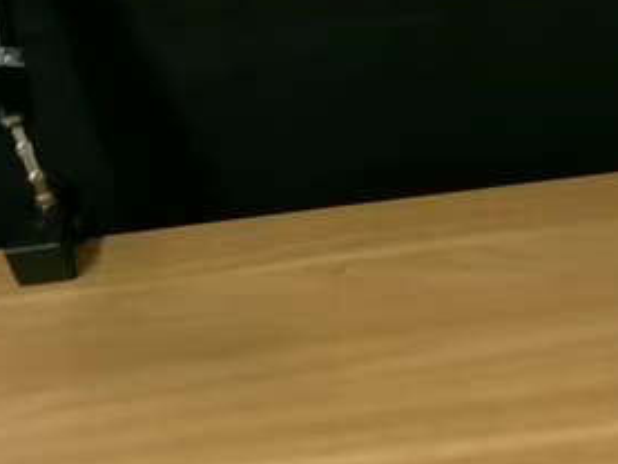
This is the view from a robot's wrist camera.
Where along the depth axis is pixel 244,105, counting from the camera?
1) 40.8 cm 2) 75.0 cm
2
Where along the depth axis is pixel 413,83, counting from the camera?
1) 151.7 cm 2) 73.4 cm
2
Where along the depth axis is pixel 480,94, counting from the camera?
1) 123.7 cm 2) 73.9 cm
2
Where along the depth axis is pixel 380,438, counting from the camera?
1) 22.6 cm 2) 49.6 cm
2
Where along the depth axis is pixel 72,411, counting from the camera?
1) 54.1 cm 2) 105.9 cm 3) 406.0 cm 4) 207.3 cm
1
Where along the depth axis is pixel 244,400, counting from the camera?
1) 180.0 cm 2) 97.6 cm 3) 52.9 cm
3
Please determine how far apart pixel 485,275 and pixel 380,438 are.
1) 10.6 cm 2) 15.0 cm
2
What's the distance to pixel 485,275 from the camera position?
1) 38.7 cm 2) 58.7 cm
2
